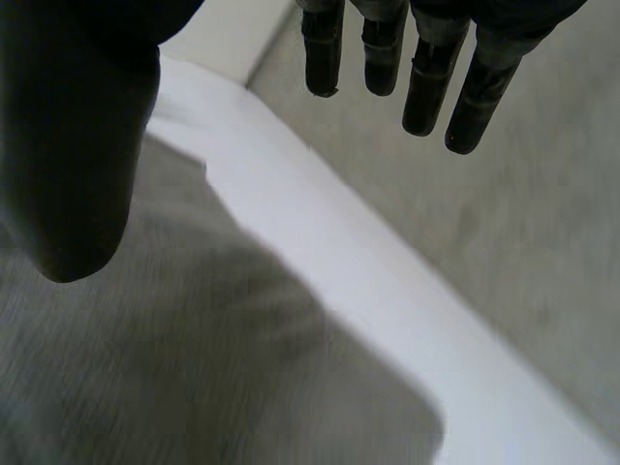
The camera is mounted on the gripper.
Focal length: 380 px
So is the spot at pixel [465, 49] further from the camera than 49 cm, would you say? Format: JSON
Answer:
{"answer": true}
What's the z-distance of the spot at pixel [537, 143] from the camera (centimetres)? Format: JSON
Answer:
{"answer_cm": 58}
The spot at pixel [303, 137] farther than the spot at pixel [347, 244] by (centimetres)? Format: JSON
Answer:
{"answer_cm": 30}
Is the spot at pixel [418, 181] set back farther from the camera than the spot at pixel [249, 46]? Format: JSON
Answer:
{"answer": false}
